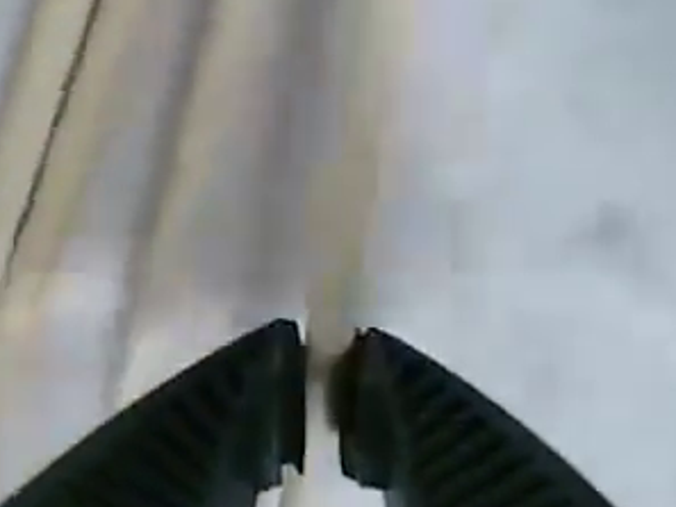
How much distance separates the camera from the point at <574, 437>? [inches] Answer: Around 6.1in
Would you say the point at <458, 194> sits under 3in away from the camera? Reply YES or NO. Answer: NO
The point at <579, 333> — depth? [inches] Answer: Around 5.9in
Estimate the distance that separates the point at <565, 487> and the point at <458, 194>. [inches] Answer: Around 2.0in
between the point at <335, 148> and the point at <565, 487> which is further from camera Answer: The point at <335, 148>
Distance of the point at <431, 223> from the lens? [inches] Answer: Around 5.7in
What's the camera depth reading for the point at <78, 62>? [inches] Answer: Around 5.2in
